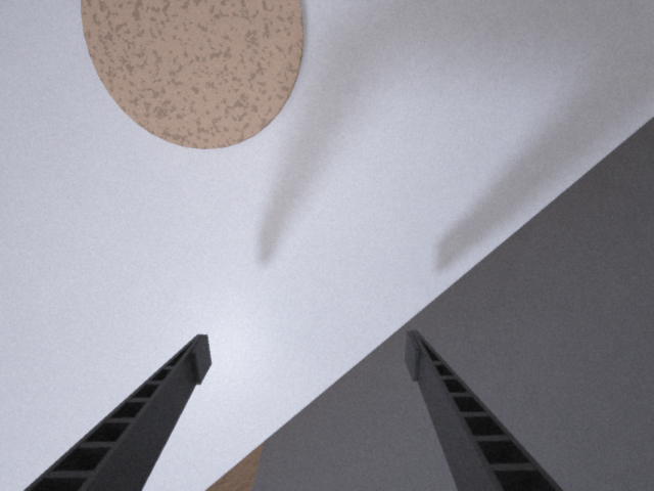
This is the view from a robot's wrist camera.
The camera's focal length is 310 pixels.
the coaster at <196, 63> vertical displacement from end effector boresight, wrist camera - up: 12cm
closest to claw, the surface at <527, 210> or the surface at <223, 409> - the surface at <223, 409>
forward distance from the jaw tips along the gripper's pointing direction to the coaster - 4cm
